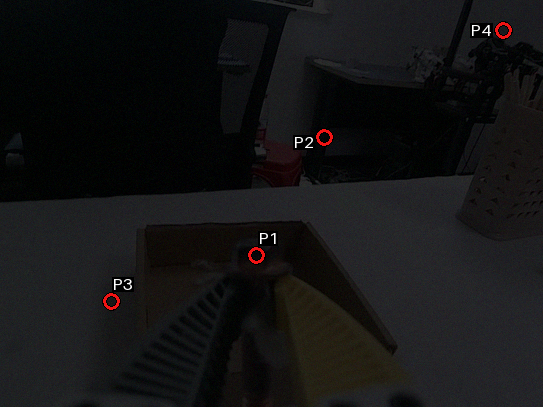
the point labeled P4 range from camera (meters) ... 2.39
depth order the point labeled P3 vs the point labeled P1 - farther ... point labeled P3
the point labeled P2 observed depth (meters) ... 2.23
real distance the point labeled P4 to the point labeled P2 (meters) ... 1.34
